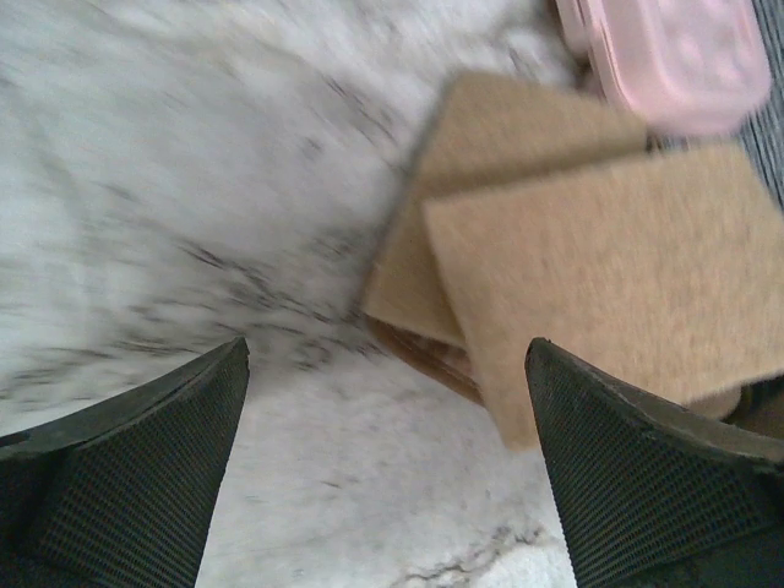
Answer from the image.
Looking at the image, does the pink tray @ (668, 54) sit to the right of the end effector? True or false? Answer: true
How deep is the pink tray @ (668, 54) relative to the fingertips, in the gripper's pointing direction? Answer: Around 163 mm forward.
